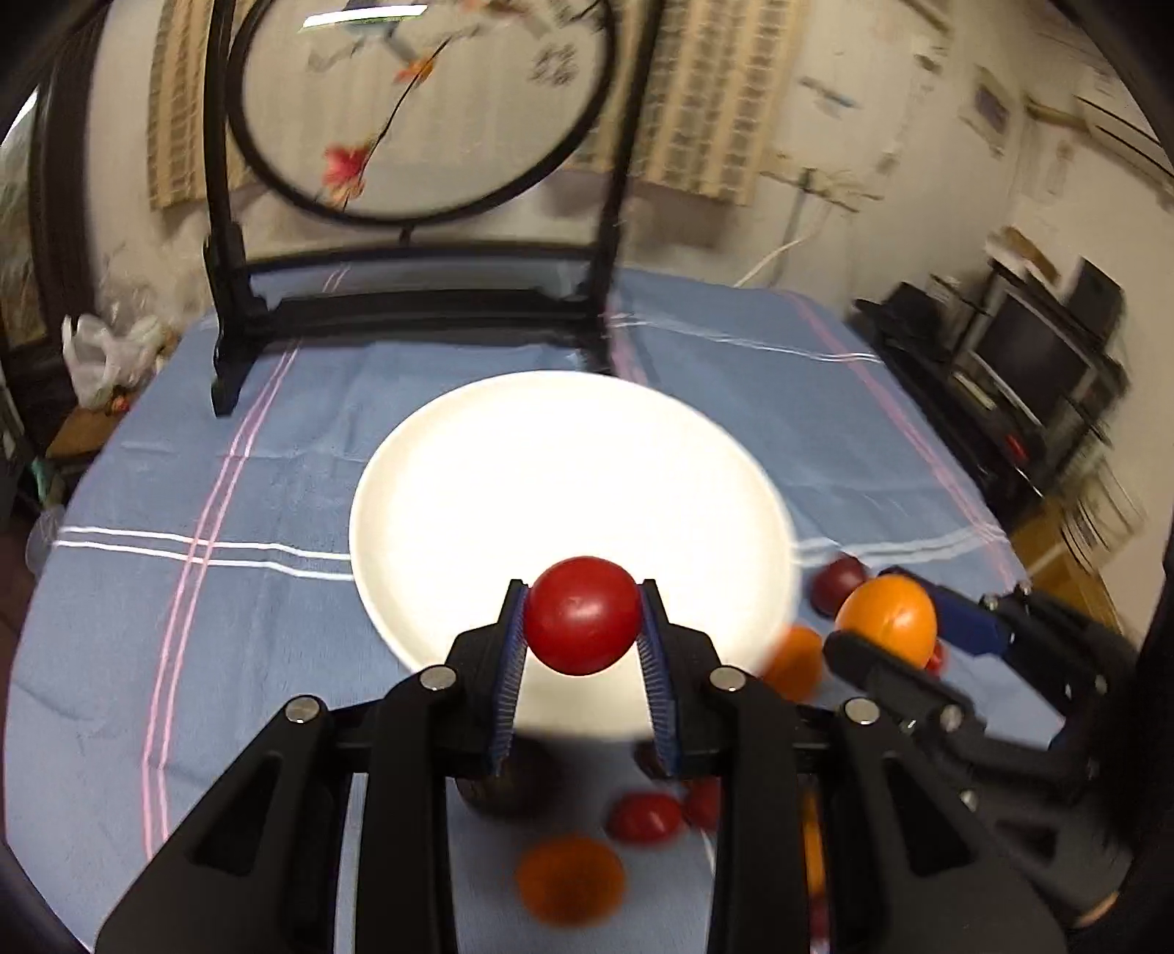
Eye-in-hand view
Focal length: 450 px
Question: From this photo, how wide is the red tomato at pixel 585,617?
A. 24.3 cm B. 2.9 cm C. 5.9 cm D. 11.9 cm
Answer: B.

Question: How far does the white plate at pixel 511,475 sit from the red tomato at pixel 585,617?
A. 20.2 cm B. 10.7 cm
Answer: A.

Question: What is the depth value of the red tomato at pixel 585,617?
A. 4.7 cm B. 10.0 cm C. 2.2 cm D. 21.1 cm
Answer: B.

